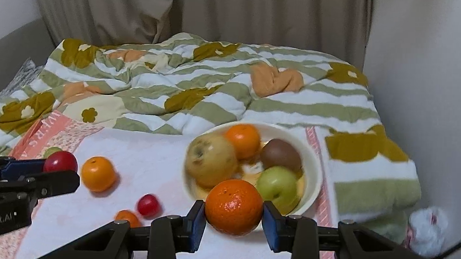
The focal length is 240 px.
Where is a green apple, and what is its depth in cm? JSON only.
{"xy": [277, 188], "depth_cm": 28.5}
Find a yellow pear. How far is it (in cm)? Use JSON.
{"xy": [211, 160], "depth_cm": 30.3}
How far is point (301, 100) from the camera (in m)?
0.833
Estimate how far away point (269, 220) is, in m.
0.117
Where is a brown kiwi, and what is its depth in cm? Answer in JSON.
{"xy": [281, 154], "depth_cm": 33.7}
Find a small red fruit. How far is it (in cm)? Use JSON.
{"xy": [148, 205], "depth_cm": 30.3}
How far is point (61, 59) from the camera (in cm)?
97.0
